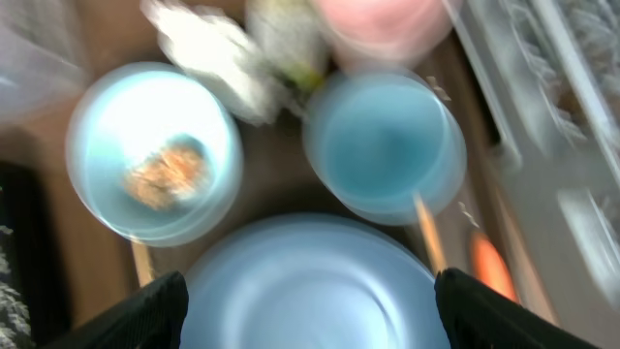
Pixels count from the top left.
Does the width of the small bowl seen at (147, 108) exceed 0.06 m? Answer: Yes
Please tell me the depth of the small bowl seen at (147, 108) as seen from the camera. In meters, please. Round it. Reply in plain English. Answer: The small bowl seen at (147, 108) appears at a camera distance of 0.23 m.
